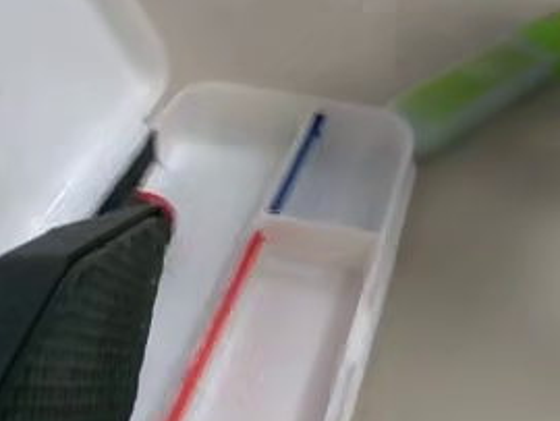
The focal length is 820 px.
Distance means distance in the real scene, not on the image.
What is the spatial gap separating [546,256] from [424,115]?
0.073m

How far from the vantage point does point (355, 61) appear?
1.083 feet

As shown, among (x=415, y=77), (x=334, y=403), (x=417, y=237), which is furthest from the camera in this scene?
(x=415, y=77)

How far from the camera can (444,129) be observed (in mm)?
290

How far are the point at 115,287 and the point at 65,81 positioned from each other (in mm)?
189

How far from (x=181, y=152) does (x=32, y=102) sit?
56mm

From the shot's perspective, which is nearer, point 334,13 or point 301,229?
point 301,229

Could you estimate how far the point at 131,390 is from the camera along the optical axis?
0.093 metres

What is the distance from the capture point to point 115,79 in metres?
0.284

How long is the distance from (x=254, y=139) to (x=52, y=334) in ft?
0.734

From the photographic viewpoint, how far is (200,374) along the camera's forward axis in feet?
0.721

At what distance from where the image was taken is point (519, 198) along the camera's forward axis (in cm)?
26.9

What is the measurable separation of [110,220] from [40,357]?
28mm

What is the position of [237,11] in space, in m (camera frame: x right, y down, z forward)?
(-0.018, -0.087, 0.358)

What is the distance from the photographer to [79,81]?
27.0 cm

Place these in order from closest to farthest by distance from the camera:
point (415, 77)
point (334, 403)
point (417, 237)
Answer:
point (334, 403) → point (417, 237) → point (415, 77)

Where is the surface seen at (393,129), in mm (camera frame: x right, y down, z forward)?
(39, -28, 282)

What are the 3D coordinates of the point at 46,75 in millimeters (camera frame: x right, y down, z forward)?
(-70, -41, 258)

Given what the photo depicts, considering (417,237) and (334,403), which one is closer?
(334,403)

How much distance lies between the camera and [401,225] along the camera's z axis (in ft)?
0.858

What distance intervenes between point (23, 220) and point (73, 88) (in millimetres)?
50

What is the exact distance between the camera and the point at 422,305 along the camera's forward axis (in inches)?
9.32
